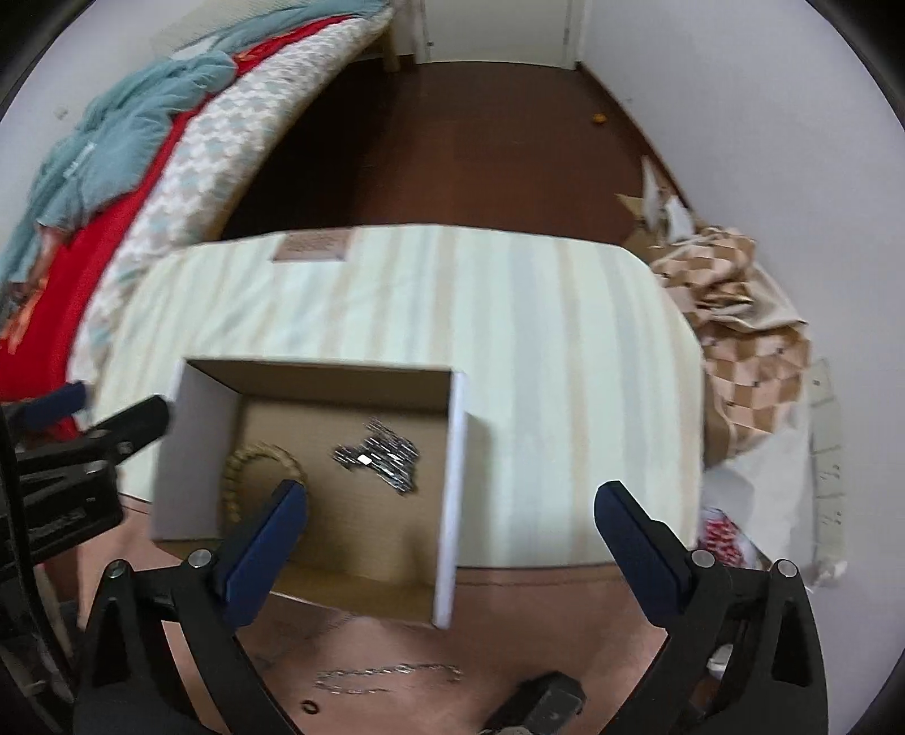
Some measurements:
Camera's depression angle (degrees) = 68°
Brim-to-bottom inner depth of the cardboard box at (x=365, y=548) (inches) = 2.8 in
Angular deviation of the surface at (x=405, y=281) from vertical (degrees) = 89°
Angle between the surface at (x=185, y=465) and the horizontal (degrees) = 89°
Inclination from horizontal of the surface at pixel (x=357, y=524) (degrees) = 0°
